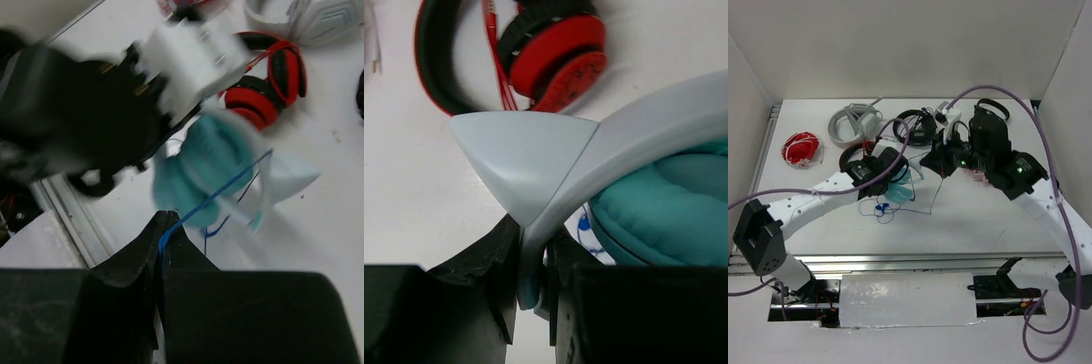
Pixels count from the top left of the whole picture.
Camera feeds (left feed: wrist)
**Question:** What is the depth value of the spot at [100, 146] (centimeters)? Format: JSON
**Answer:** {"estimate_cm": 14}

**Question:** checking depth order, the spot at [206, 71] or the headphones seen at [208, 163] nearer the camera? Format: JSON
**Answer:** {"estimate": "spot at [206, 71]"}

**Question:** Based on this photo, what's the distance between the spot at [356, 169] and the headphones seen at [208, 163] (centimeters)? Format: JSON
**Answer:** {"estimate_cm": 28}

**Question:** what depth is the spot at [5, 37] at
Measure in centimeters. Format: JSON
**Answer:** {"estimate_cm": 18}

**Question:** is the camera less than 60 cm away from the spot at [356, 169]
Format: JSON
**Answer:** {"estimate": true}

